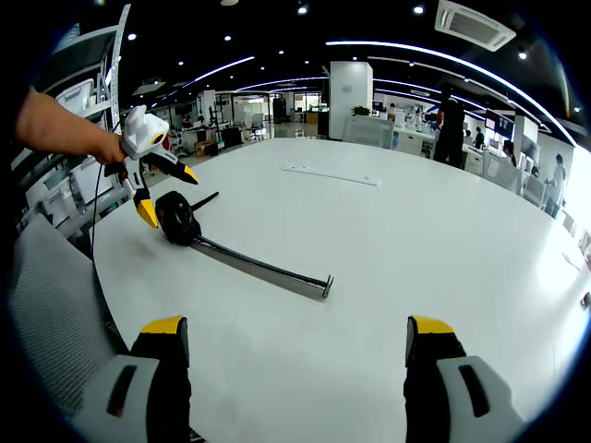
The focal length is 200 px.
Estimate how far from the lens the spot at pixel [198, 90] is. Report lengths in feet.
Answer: 15.1
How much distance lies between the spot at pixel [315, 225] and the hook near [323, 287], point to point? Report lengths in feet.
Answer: 0.4
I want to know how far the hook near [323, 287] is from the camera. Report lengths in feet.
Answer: 0.7
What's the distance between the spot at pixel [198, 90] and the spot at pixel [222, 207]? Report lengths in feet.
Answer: 22.5
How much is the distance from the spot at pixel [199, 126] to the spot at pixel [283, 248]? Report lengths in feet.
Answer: 16.8
